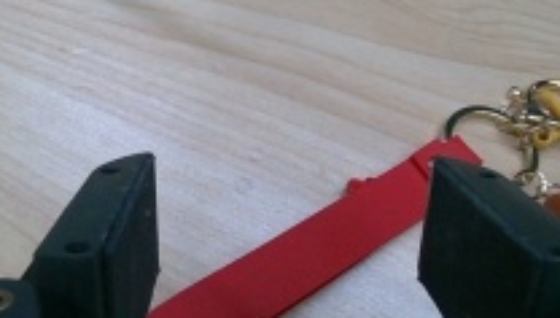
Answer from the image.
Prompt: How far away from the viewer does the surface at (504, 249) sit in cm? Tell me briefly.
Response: Roughly 8.0 centimetres from the viewpoint.

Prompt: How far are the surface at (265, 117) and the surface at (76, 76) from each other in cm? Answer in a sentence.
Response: I'd say 5.8 centimetres.

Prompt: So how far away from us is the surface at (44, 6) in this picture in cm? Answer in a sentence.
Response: The camera is 18.3 centimetres from the surface at (44, 6).

